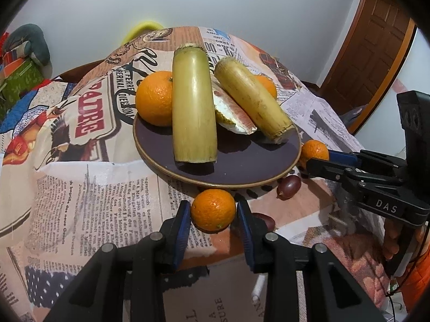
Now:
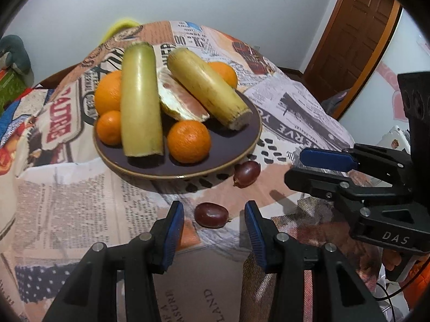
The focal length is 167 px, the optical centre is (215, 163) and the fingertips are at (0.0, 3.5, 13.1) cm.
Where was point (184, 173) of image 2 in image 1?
[233, 183]
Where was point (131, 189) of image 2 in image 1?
[178, 197]
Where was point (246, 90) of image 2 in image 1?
[280, 105]
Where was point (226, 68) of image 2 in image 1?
[269, 82]
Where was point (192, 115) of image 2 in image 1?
[243, 127]
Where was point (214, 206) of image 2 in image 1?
[262, 216]
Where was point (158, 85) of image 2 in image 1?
[212, 92]
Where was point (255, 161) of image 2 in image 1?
[297, 176]
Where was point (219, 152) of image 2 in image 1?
[264, 165]
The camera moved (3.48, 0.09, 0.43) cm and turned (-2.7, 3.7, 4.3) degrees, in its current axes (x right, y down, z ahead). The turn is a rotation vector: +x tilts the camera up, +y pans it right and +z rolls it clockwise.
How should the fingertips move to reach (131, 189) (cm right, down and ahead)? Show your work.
In image 1: (178, 197)
Lens distortion: too large to triangulate
Depth ≈ 13.0 cm
Right of the camera ≈ -7.2 cm
Down from the camera ≈ 2.3 cm
From the fingertips = (right, down, depth) - fingertips = (-7.2, 2.3, 13.0) - (0.0, 3.5, 13.1) = (-7.2, -1.2, -0.1) cm
Would closing now pinch that exact spot? no
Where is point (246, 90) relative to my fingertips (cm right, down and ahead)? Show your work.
In image 1: (280, 105)
Lens distortion: too large to triangulate
Depth ≈ 24.3 cm
Right of the camera ≈ 4.9 cm
Down from the camera ≈ -11.5 cm
From the fingertips = (right, down, depth) - fingertips = (4.9, -11.5, 24.3) - (0.0, 3.5, 13.1) = (4.9, -15.0, 11.2) cm
Would closing now pinch that exact spot? no
